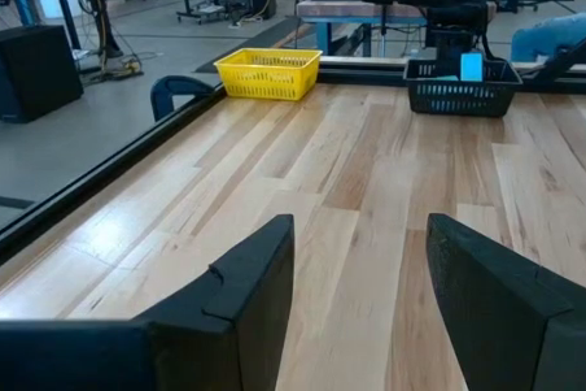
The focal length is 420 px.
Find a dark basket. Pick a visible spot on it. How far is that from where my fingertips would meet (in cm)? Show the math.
Where the fingertips would meet: at (367, 236), depth: about 11.0 cm
Dark basket: at (438, 98), depth: about 57.8 cm
Forward = object depth - fingertip depth = 57.8 - 11.0 = 46.8 cm
Right of the fingertips: about 14.2 cm
Down from the fingertips: about -10.8 cm
Total distance = sqrt(forward^2 + right^2 + down^2) = sqrt(46.8^2 + 14.2^2 + (-10.8)^2) = 50.1 cm
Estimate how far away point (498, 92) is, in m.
0.554
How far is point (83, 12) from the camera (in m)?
4.001
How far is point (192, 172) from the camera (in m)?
0.464
